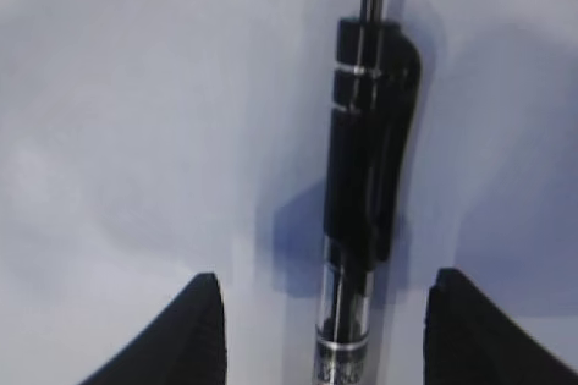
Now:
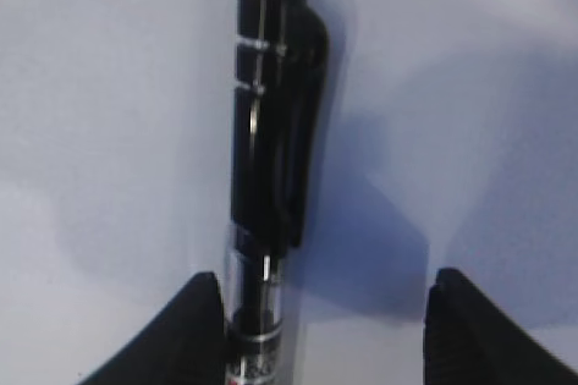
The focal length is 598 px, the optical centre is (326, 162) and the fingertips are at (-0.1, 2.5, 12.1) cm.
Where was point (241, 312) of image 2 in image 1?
[330, 321]
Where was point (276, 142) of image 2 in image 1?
[369, 163]
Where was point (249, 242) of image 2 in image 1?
[341, 255]
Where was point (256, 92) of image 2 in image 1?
[352, 113]
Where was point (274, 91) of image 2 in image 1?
[368, 112]
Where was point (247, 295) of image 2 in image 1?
[338, 305]
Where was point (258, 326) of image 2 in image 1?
[347, 336]
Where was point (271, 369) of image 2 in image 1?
[358, 377]
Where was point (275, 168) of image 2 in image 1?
[367, 185]
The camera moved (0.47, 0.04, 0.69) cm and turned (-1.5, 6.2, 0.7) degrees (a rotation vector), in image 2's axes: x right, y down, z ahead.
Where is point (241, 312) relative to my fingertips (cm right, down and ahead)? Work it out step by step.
Match in image 1: (330, 321)
Lens distortion: small
With the camera's turn undone = (330, 321) rotated by (1.5, -6.2, -0.7) degrees = (267, 305)
Parallax in x = 267 − 241 = 26 px
Pixels from centre = 267 − 326 = -59 px
Depth = (focal length × move right − pixels from centre × move ahead) ÷ parallax = (598 × 0.47 − (-59) × 0.69) ÷ 26 = (281.06 − (-40.71)) ÷ 26 = 321.77 ÷ 26 = 12.4 cm
Right of the camera = (x − centre x) × depth ÷ focal length = (241 − 326) × 12.4 ÷ 598 = -1.8 cm
Down from the camera = (y − centre y) × depth ÷ focal length = (312 − 162) × 12.4 ÷ 598 = 3.1 cm
Offset = (right, down, depth) − fingertips = (-1.8, 3.1, 12.4) − (-0.1, 2.5, 12.1) = (-1.7, 0.6, 0.3) cm
Would closing now pinch that exact spot? yes
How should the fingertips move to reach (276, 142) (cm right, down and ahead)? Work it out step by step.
Match in image 1: (369, 163)
Lens distortion: small
With the camera's turn undone = (369, 163) rotated by (1.5, -6.2, -0.7) degrees = (304, 147)
Parallax in x = 304 − 276 = 28 px
Pixels from centre = 304 − 326 = -22 px
Depth = (focal length × move right − pixels from centre × move ahead) ÷ parallax = (598 × 0.47 − (-22) × 0.69) ÷ 28 = (281.06 − (-15.18)) ÷ 28 = 296.24 ÷ 28 = 10.6 cm
Right of the camera = (x − centre x) × depth ÷ focal length = (276 − 326) × 10.6 ÷ 598 = -0.9 cm
Down from the camera = (y − centre y) × depth ÷ focal length = (142 − 162) × 10.6 ÷ 598 = -0.4 cm
Offset = (right, down, depth) − fingertips = (-0.9, -0.4, 10.6) − (-0.1, 2.5, 12.1) = (-0.8, -2.9, -1.5) cm
Would closing now pinch that exact spot? no
